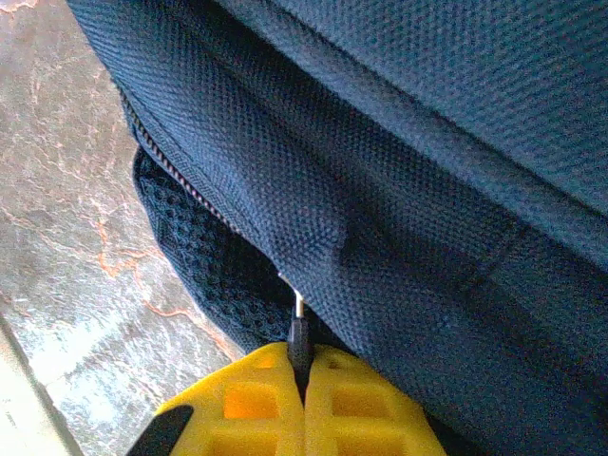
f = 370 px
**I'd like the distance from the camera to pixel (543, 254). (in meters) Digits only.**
0.066

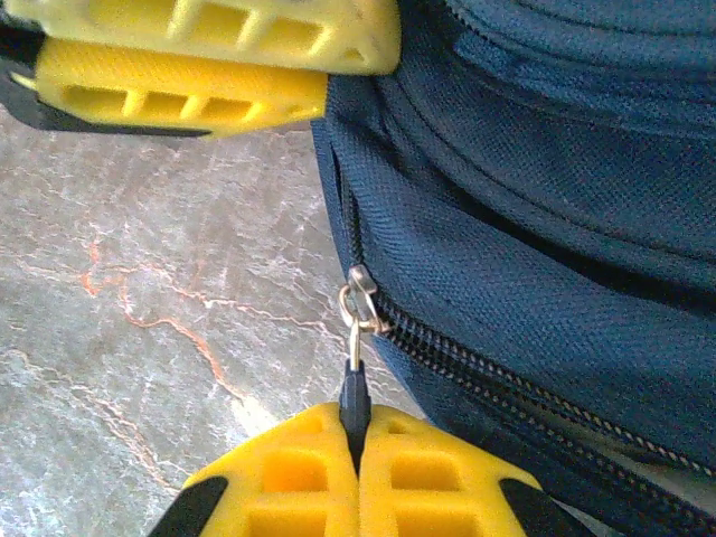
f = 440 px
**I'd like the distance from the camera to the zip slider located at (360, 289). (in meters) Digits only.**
0.105

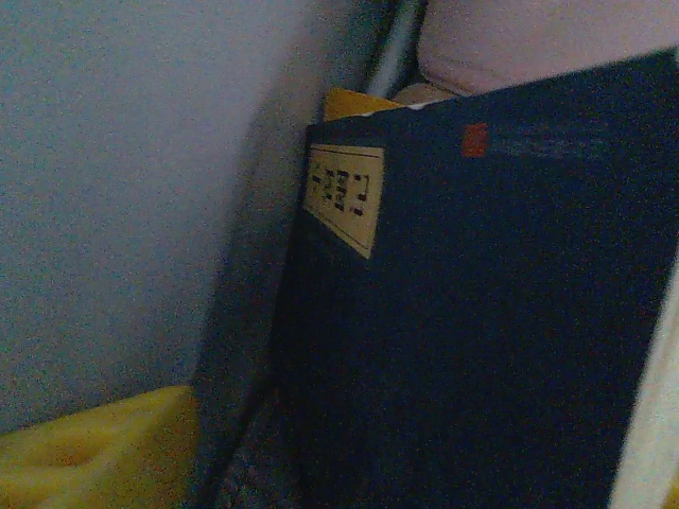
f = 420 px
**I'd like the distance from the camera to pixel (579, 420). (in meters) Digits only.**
0.059

